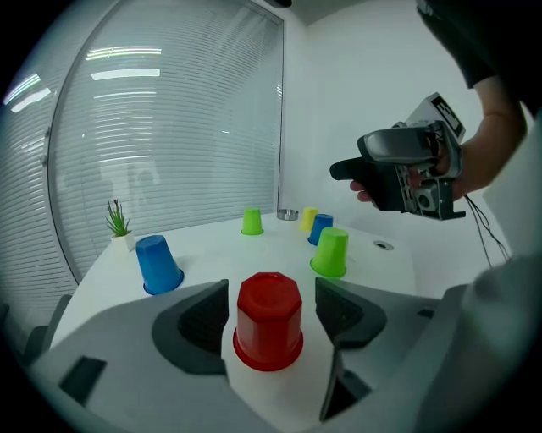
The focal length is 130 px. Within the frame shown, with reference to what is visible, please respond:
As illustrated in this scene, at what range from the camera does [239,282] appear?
0.195 meters

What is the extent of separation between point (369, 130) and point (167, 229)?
90.8cm

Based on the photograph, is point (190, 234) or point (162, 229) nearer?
point (190, 234)

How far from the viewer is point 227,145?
51.1 cm

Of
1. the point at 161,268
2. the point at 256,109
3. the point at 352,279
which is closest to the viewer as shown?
the point at 161,268

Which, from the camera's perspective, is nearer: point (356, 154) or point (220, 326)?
point (220, 326)

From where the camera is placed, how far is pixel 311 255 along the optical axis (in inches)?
11.17

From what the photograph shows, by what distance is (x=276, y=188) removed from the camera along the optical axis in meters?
0.751

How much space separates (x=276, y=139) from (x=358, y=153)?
1.462 feet

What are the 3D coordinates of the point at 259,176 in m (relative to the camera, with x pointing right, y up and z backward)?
(-0.061, 0.217, -0.665)

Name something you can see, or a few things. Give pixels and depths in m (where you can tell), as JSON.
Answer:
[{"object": "red cup", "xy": [268, 320]}, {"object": "blue cup", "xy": [157, 264], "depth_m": 0.142}]

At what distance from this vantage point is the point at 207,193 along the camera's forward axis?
1.675 ft

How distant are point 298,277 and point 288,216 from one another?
0.366 metres

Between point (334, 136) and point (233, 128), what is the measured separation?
0.462 m

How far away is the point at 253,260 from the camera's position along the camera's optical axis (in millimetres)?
262

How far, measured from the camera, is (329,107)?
470 mm

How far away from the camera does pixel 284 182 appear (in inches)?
29.25

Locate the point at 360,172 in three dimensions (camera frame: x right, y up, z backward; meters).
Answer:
(0.130, 0.065, -0.158)
